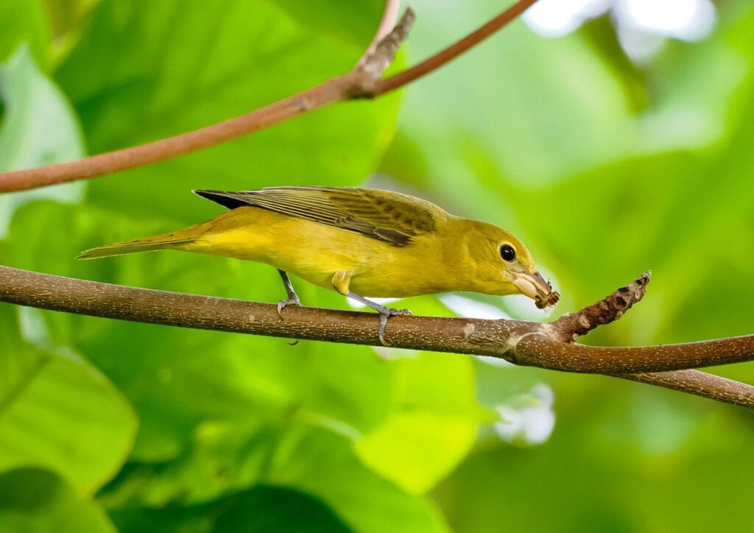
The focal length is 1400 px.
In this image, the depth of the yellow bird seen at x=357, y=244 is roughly 20.3 in.
